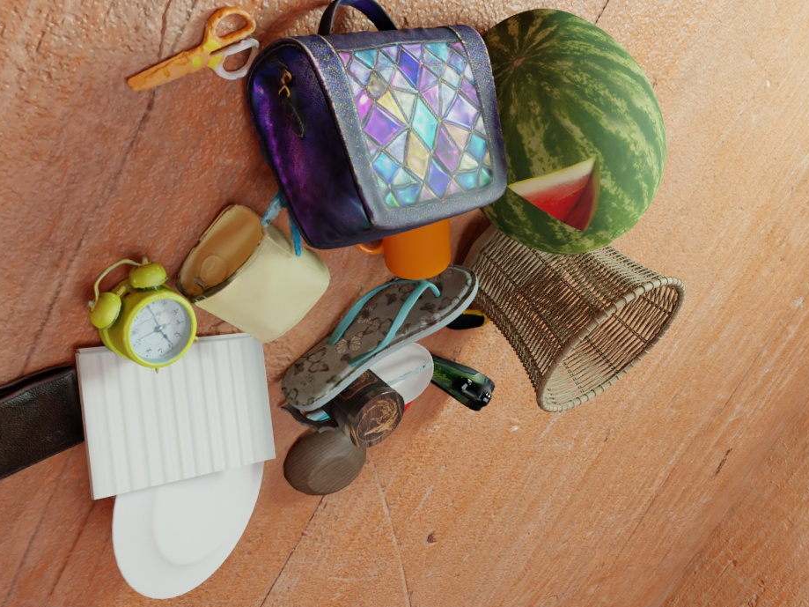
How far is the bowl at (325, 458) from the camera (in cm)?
107.2
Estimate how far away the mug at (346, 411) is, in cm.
97.5
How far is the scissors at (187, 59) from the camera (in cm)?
69.4
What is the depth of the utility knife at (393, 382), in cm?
104.1
